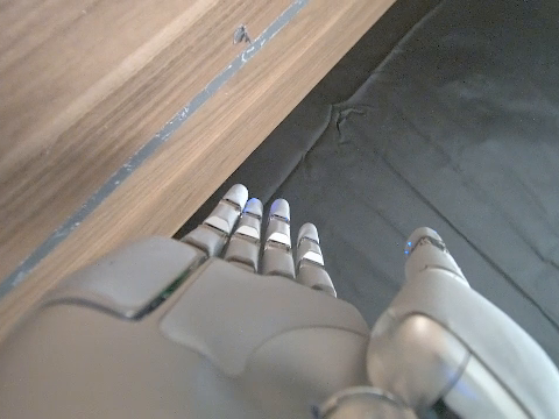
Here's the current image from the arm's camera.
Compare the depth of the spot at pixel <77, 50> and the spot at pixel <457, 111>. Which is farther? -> spot at pixel <457, 111>
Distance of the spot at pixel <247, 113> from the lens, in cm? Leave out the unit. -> 35.9
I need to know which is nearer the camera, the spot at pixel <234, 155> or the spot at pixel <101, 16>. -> spot at pixel <101, 16>
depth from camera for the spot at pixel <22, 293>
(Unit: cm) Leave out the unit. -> 24.7
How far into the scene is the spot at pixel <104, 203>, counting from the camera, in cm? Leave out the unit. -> 24.6
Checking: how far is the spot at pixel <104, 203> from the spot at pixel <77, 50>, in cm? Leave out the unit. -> 13.7
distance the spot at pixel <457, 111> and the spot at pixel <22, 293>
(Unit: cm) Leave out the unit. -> 74.7
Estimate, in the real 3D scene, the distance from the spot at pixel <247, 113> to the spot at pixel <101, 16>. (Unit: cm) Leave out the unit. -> 22.8
